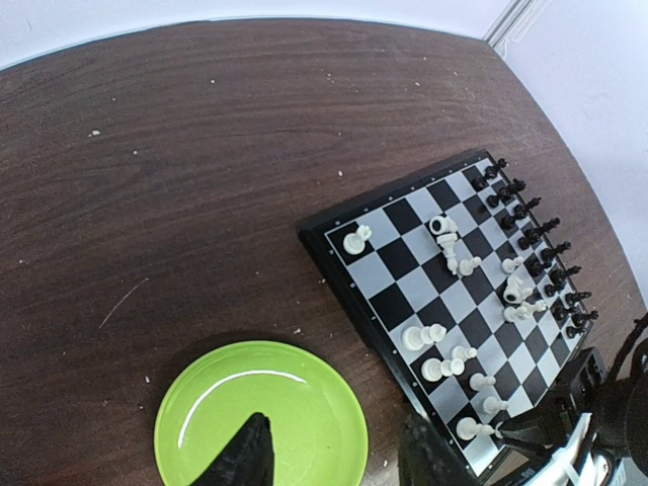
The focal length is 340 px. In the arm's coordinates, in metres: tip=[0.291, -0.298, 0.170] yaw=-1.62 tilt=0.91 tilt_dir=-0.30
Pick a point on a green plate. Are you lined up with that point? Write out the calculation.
Green plate: pixel (277, 380)
Going straight down, the gripper lands at: (269, 412)
Error right in the picture ~ 0.004 m
Error up in the picture ~ 0.024 m
Picture right, in the arm's axes = (cos(yaw), sin(yaw)) = (cos(-1.62), sin(-1.62)) = (-0.049, -0.999)
Picture up, in the arm's axes = (-sin(yaw), cos(yaw)) = (0.999, -0.049)
Move = error right * picture right + error up * picture up = 0.004 * (-0.049, -0.999) + 0.024 * (0.999, -0.049) = (0.024, -0.005) m
Goal = tip + move = (0.291, -0.298) + (0.024, -0.005) = (0.315, -0.303) m
Length of the move = sqrt(0.024**2 + (-0.005)**2) = 0.025 m
Lined up (within 0.02 m)? 0.025 >= 0.02, so no
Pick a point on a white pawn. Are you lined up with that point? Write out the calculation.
White pawn: pixel (354, 243)
Going straight down, the gripper lands at: (269, 412)
Error right in the picture ~ 0.058 m
Error up in the picture ~ 0.136 m
Picture right, in the arm's axes = (cos(yaw), sin(yaw)) = (cos(-1.62), sin(-1.62)) = (-0.049, -0.999)
Picture up, in the arm's axes = (-sin(yaw), cos(yaw)) = (0.999, -0.049)
Move = error right * picture right + error up * picture up = 0.058 * (-0.049, -0.999) + 0.136 * (0.999, -0.049) = (0.133, -0.065) m
Goal = tip + move = (0.291, -0.298) + (0.133, -0.065) = (0.424, -0.363) m
Length of the move = sqrt(0.133**2 + (-0.065)**2) = 0.148 m
Lined up (within 0.02 m)? 0.148 >= 0.02, so no
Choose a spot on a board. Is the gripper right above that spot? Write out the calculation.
Board: pixel (392, 288)
Going straight down, the gripper lands at: (269, 412)
Error right in the picture ~ 0.093 m
Error up in the picture ~ 0.102 m
Picture right, in the arm's axes = (cos(yaw), sin(yaw)) = (cos(-1.62), sin(-1.62)) = (-0.049, -0.999)
Picture up, in the arm's axes = (-sin(yaw), cos(yaw)) = (0.999, -0.049)
Move = error right * picture right + error up * picture up = 0.093 * (-0.049, -0.999) + 0.102 * (0.999, -0.049) = (0.097, -0.098) m
Goal = tip + move = (0.291, -0.298) + (0.097, -0.098) = (0.388, -0.396) m
Length of the move = sqrt(0.097**2 + (-0.098)**2) = 0.138 m
Lined up (within 0.02 m)? 0.138 >= 0.02, so no
